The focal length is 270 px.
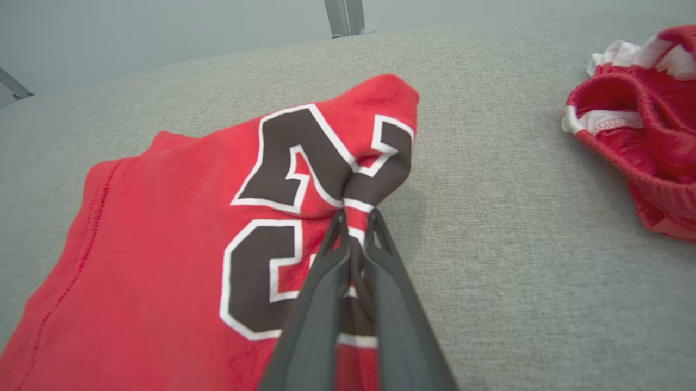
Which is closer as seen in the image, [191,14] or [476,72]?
[476,72]

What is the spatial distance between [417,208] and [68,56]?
99.7 centimetres

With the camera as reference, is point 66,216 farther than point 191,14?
No

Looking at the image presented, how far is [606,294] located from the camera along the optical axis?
0.123 meters

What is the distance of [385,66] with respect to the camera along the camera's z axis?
250 millimetres

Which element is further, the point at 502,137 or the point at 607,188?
the point at 502,137

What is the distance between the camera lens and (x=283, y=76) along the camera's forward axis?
0.883ft

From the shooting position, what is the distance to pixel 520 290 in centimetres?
13.0

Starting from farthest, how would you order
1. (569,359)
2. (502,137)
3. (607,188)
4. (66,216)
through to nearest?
(66,216), (502,137), (607,188), (569,359)

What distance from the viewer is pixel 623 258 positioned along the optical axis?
0.422 ft

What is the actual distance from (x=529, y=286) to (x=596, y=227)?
5.2 centimetres

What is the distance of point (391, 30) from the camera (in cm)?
56.2

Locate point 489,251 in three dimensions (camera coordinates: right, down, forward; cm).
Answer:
(7.5, 3.1, 14.2)

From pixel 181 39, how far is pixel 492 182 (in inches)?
29.18

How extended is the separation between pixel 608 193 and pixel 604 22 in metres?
0.231

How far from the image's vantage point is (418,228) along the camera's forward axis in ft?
0.505

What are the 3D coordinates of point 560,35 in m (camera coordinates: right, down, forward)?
(0.202, -0.150, 0.246)

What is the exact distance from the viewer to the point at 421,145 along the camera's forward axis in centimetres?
18.6

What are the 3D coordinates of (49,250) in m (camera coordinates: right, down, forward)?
(-0.226, 0.044, 0.192)

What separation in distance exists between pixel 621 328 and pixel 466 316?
2.69 inches

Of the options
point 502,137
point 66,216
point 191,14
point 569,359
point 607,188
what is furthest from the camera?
point 191,14

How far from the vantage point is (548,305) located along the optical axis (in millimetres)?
125
